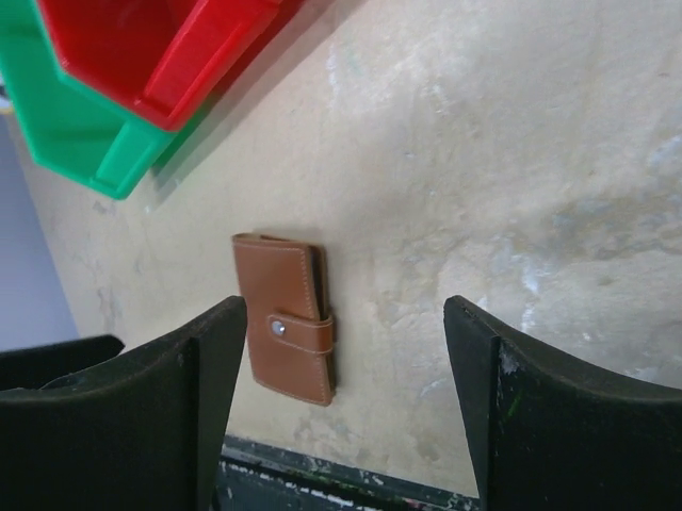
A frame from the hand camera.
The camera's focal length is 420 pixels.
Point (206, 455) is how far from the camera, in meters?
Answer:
roughly 0.109 m
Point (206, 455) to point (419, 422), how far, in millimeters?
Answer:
roughly 148 mm
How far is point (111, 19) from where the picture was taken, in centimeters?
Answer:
roughly 25.0 cm
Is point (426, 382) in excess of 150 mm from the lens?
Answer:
yes
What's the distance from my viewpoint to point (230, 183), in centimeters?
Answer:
roughly 29.0 cm
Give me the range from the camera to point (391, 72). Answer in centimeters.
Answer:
roughly 18.7 cm
